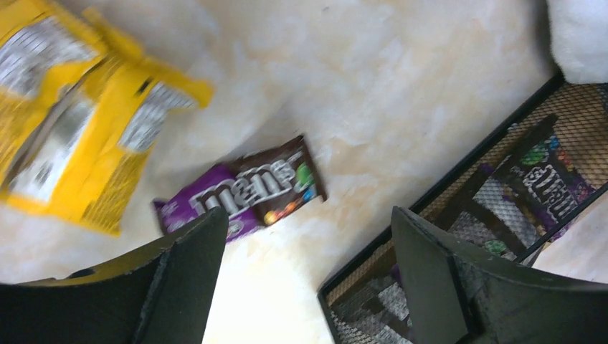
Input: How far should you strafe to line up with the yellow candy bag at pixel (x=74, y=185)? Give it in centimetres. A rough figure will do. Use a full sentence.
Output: Taken left-right from the claw, the yellow candy bag at pixel (x=74, y=185) is located 13 cm left.
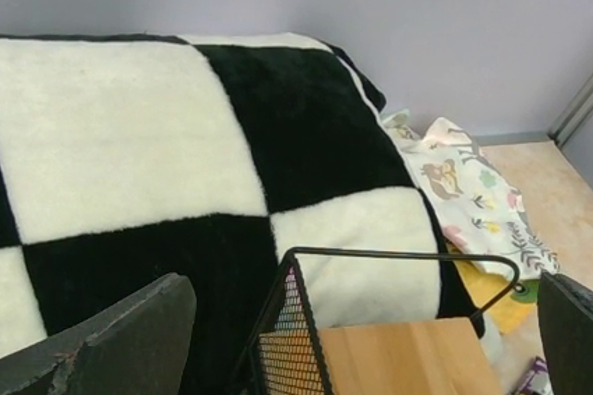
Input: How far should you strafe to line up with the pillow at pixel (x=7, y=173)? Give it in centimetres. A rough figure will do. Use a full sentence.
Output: Taken left-right from the claw, the pillow at pixel (x=7, y=173) is located 19 cm left.
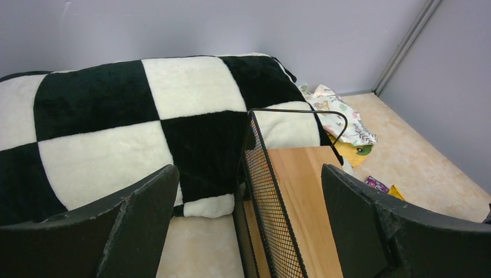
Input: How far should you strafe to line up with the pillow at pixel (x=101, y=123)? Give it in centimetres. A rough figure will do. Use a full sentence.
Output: Taken left-right from the claw, the pillow at pixel (x=101, y=123) is located 21 cm left.
